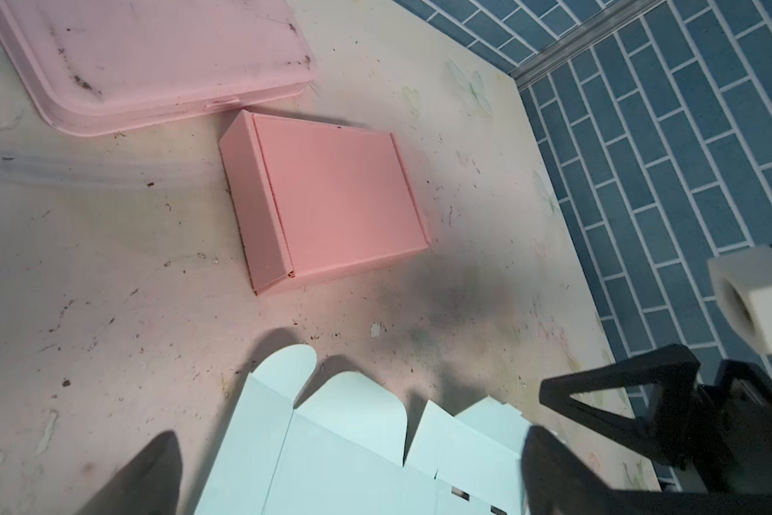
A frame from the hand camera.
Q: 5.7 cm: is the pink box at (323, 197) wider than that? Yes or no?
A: Yes.
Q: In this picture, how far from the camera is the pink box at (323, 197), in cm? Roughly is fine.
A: 27 cm.
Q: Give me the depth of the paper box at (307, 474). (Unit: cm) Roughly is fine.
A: 24 cm.
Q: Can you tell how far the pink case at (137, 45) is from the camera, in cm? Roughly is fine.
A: 23 cm.
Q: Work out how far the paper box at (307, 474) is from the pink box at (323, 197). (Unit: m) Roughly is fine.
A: 0.16 m.
